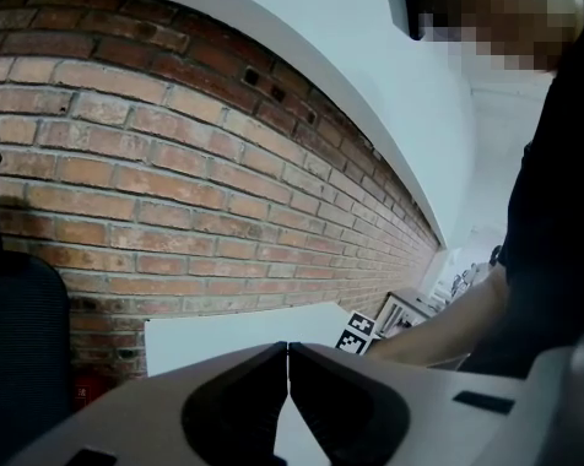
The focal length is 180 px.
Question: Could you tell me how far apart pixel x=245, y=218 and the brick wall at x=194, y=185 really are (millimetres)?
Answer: about 152 millimetres

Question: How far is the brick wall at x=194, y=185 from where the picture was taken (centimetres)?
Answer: about 36.8 centimetres

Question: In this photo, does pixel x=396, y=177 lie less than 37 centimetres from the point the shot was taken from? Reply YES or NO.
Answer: NO

